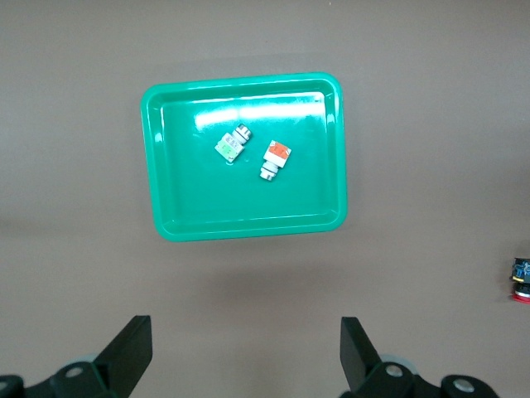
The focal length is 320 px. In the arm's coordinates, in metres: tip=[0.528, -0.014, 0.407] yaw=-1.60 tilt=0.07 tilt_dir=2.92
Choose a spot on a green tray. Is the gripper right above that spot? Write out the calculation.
Green tray: at (207, 196)
Going straight down, the gripper lands at: (264, 201)
Error right in the picture ≈ -0.102 m
Error up in the picture ≈ 0.011 m
Picture right, in the arm's axes = (cos(yaw), sin(yaw)) = (cos(-1.60), sin(-1.60)) = (-0.029, -1.000)
Picture up, in the arm's axes = (-sin(yaw), cos(yaw)) = (1.000, -0.029)
Move = error right × picture right + error up × picture up = -0.102 × (-0.029, -1.000) + 0.011 × (1.000, -0.029) = (0.014, 0.102) m
New position = tip + move = (0.528, -0.014) + (0.014, 0.102) = (0.542, 0.088) m
Length of the move = √(0.014² + 0.102²) = 0.103 m
Lined up (within 0.02 m)? 0.103 ≥ 0.02, so no
